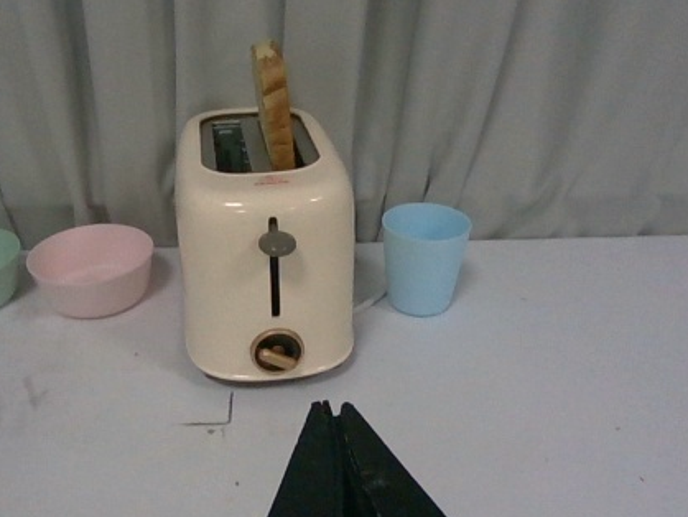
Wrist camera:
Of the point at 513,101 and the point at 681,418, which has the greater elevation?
The point at 513,101 is higher.

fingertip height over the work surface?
The tips are 10.7 in up.

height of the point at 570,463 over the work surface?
It's 0.0 in up.

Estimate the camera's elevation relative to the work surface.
The camera is at 13.4 in.

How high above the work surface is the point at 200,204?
It's 6.0 in up.

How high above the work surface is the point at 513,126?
Its height is 5.3 in.

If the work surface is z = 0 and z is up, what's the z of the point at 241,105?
Its height is 6.4 in.

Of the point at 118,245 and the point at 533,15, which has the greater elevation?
It's the point at 533,15.

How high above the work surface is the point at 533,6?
It's 9.6 in up.

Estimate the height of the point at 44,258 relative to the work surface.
Its height is 1.2 in.

